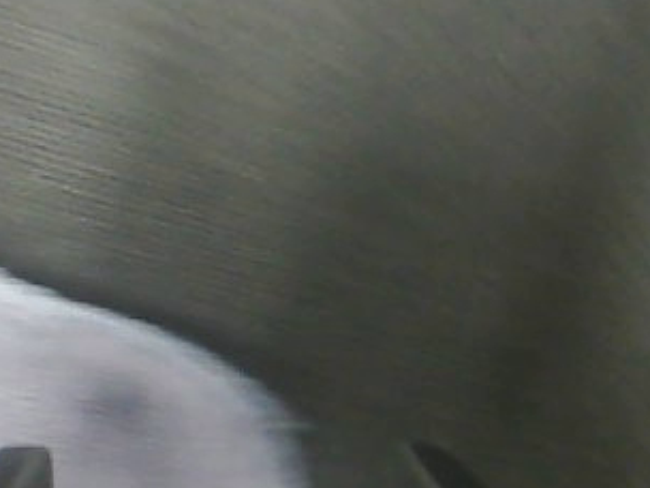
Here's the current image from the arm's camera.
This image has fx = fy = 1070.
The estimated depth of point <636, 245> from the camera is 17.4 centimetres.
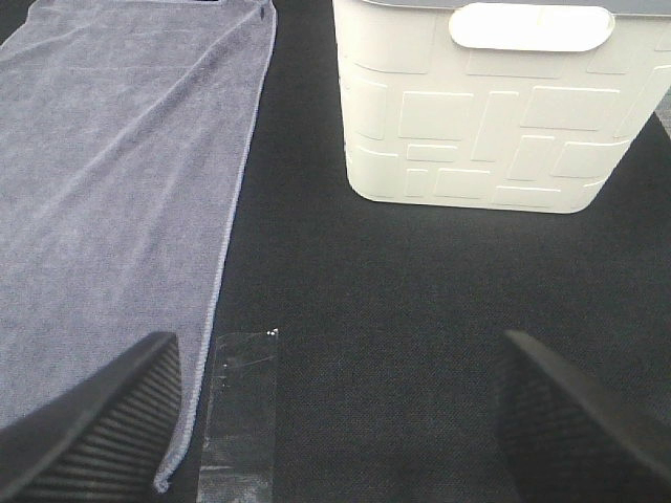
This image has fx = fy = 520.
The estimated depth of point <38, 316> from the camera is 39.2 centimetres.
